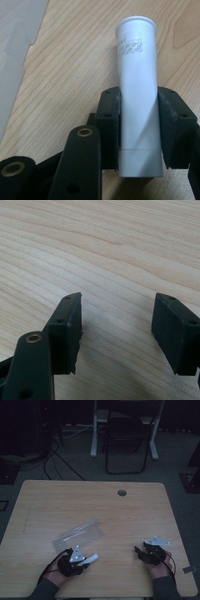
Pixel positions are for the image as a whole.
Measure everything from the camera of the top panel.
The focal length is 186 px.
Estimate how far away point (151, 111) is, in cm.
8.7
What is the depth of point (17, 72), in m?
0.12
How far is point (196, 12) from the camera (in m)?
0.15
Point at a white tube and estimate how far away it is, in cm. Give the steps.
Position in the image: (138, 97)
Edges: (133, 16), (141, 176)
Apparent size = √((141 − 133)² + (176 − 16)²) = 160 px
Actual size ≈ 7.9 cm
Depth = focal length × actual size ÷ apparent size = 186 × 7.9 ÷ 160 = 9.2 cm
